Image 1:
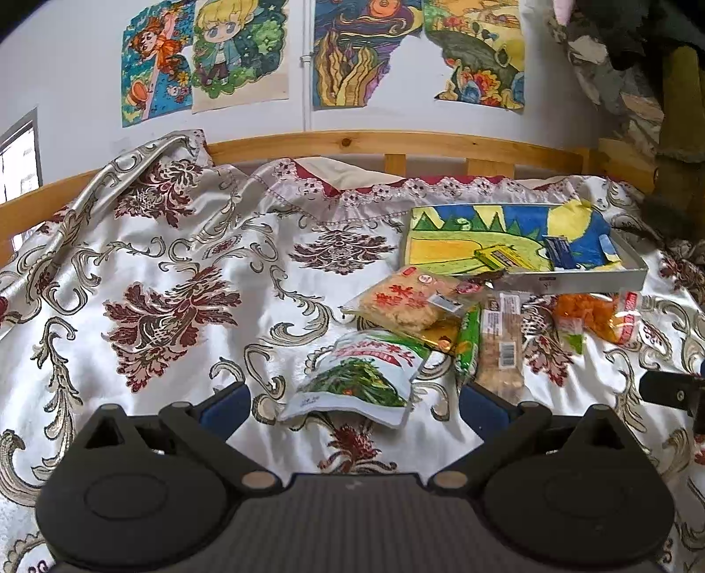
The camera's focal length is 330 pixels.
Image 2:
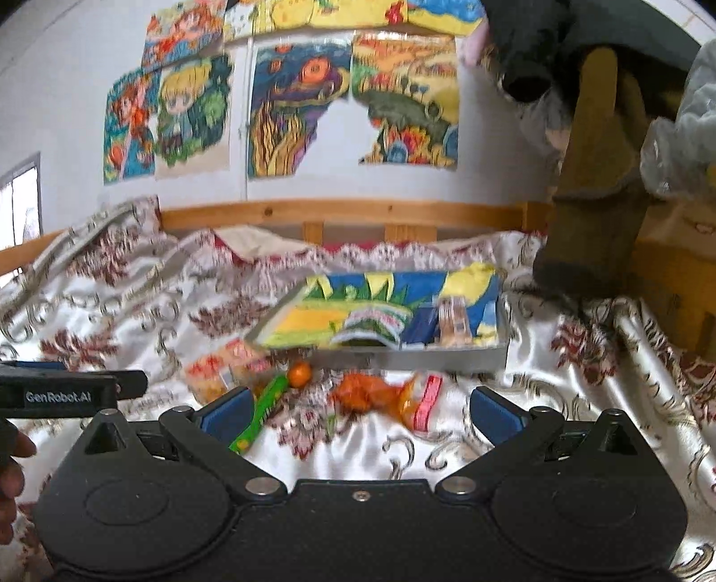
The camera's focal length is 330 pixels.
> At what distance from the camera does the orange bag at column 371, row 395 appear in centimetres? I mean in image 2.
About 29.9 cm.
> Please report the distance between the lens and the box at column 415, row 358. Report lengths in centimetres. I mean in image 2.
About 37.8 cm.
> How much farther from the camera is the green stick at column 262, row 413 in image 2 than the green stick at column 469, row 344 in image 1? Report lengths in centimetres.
6.0 cm.
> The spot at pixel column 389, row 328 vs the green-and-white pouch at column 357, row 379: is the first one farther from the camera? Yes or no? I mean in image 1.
Yes.
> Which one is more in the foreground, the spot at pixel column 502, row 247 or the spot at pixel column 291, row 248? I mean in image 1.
The spot at pixel column 502, row 247.
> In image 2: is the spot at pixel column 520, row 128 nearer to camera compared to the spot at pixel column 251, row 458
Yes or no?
No.
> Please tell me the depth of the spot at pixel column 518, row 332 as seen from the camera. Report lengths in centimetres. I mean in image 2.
About 41.4 cm.
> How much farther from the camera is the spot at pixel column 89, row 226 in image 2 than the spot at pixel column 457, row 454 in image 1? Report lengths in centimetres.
32.9 cm.
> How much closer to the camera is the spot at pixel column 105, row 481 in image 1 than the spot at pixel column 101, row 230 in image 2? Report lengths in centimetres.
50.6 cm.
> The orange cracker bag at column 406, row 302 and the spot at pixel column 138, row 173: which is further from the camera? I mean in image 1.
The spot at pixel column 138, row 173.
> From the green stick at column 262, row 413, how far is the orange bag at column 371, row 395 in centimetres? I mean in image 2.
About 11.5 cm.
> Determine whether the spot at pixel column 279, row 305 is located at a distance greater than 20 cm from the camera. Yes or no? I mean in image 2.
Yes.
